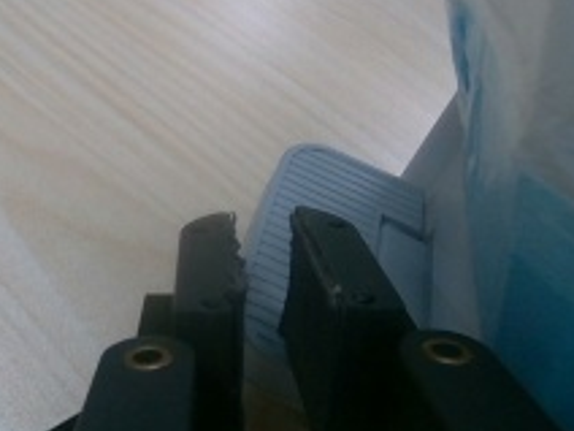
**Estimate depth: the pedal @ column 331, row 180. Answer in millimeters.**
131 mm

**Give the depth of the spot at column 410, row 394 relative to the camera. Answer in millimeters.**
65 mm

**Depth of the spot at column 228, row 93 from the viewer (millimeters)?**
209 mm

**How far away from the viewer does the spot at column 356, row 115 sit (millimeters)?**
232 mm

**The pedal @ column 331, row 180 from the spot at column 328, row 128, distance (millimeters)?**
90 mm

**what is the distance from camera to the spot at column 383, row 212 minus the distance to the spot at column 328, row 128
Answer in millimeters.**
-81 mm

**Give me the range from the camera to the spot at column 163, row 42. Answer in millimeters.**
216 mm

